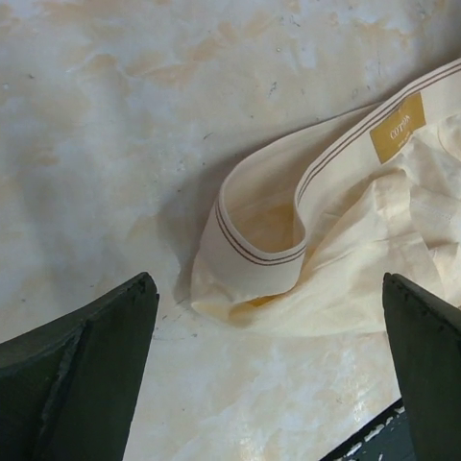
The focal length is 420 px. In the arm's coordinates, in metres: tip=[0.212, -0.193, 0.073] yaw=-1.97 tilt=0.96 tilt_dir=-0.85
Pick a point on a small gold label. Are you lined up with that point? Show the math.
Small gold label: at (390, 134)
Going straight down, the gripper lands at: (224, 272)
Offset right in the image ≈ 0.125 m
Offset up in the image ≈ 0.075 m
Image right, in the arm's axes = (cos(yaw), sin(yaw)) = (cos(-1.97), sin(-1.97)) = (-0.389, -0.921)
Image up, in the arm's axes = (-sin(yaw), cos(yaw)) = (0.921, -0.389)
Move = offset right * image right + offset up * image up = 0.125 * (-0.389, -0.921) + 0.075 * (0.921, -0.389) = (0.020, -0.144) m
Goal = tip + move = (0.212, -0.193) + (0.020, -0.144) = (0.232, -0.337) m
Length of the move = sqrt(0.020^2 + (-0.144)^2) = 0.145 m
Lined up (within 0.02 m)? 0.145 >= 0.02, so no
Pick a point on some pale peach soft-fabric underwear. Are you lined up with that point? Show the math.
Pale peach soft-fabric underwear: at (376, 194)
Going straight down, the gripper lands at: (224, 272)
Offset right in the image ≈ 0.112 m
Offset up in the image ≈ 0.038 m
Image right, in the arm's axes = (cos(yaw), sin(yaw)) = (cos(-1.97), sin(-1.97)) = (-0.389, -0.921)
Image up, in the arm's axes = (-sin(yaw), cos(yaw)) = (0.921, -0.389)
Move = offset right * image right + offset up * image up = 0.112 * (-0.389, -0.921) + 0.038 * (0.921, -0.389) = (-0.009, -0.118) m
Goal = tip + move = (0.212, -0.193) + (-0.009, -0.118) = (0.203, -0.311) m
Length of the move = sqrt((-0.009)^2 + (-0.118)^2) = 0.118 m
Lined up (within 0.02 m)? 0.118 >= 0.02, so no
